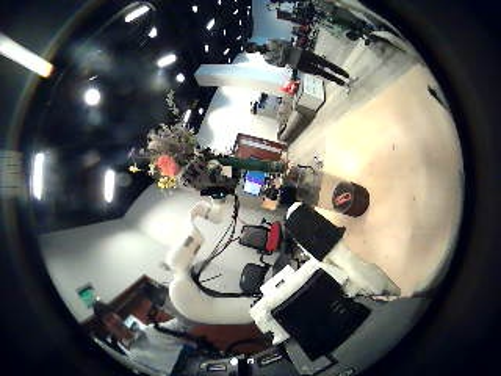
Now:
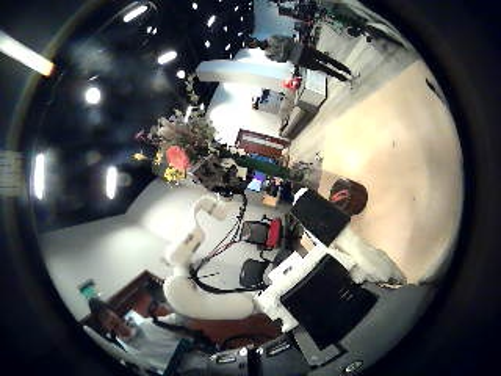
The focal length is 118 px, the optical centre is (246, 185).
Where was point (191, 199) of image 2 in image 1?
[190, 201]
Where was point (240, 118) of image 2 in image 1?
[238, 122]
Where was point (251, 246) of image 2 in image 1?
[251, 250]
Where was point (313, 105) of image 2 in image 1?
[312, 109]
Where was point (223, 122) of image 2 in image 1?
[221, 127]
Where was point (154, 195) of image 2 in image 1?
[153, 196]
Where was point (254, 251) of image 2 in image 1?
[254, 255]
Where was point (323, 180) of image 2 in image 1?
[324, 184]
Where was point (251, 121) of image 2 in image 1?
[249, 125]
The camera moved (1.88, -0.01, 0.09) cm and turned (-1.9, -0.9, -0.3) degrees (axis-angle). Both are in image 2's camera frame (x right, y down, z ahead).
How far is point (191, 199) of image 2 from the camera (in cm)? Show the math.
Match in image 1: (190, 201)
Lens distortion: small
Corrected for the turn = (190, 201) rotated by (1.9, 0.9, 0.3) degrees = (192, 197)
Parallax in y = 197 - 199 = -2 px, too small to triangulate
Depth by eye ~ 273.9 cm
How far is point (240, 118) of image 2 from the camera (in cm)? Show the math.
Match in image 1: (238, 122)
Lens distortion: too large to triangulate
Depth by eye ~ 423.2 cm
